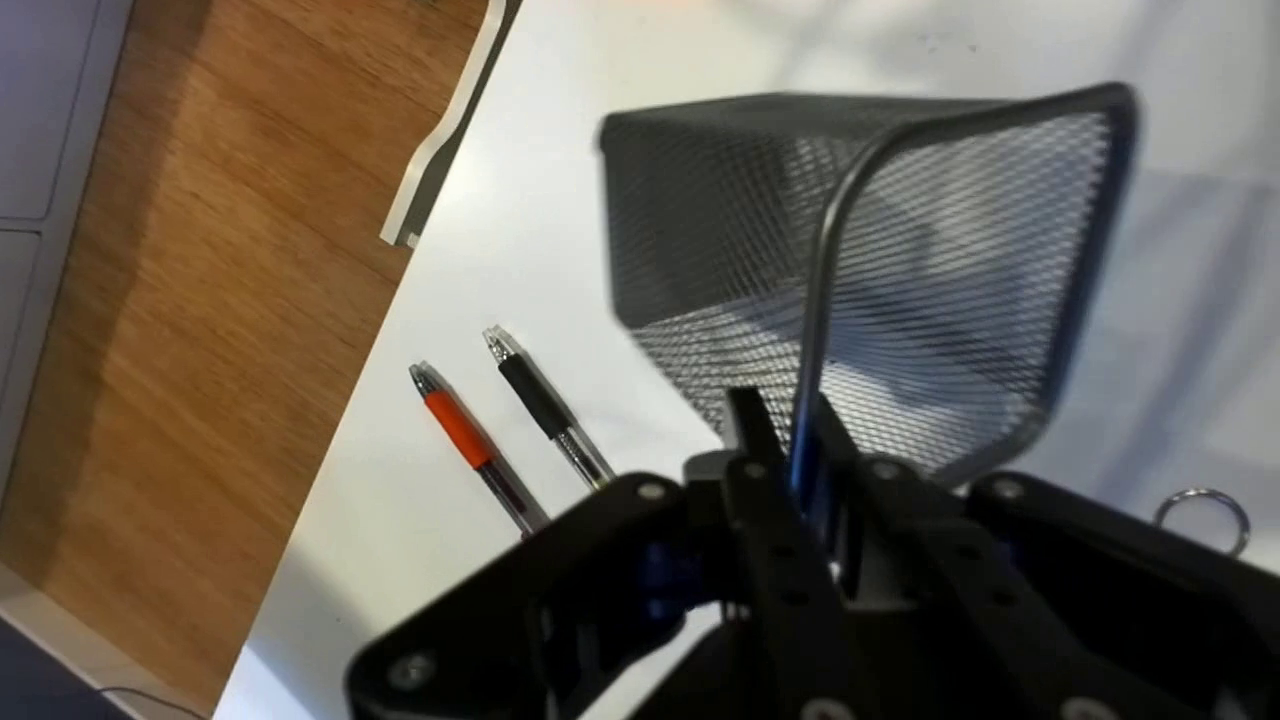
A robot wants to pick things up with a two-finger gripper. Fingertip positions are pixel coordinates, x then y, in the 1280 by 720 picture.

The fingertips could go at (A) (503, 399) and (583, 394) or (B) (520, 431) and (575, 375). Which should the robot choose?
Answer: B

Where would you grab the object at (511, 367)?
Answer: [[516, 420], [570, 375]]

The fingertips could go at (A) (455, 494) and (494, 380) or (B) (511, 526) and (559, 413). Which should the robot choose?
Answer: A

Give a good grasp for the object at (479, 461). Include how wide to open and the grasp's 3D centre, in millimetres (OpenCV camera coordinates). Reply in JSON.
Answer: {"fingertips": [[452, 457], [499, 417]], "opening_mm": 32, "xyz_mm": [-74, 32, 320]}

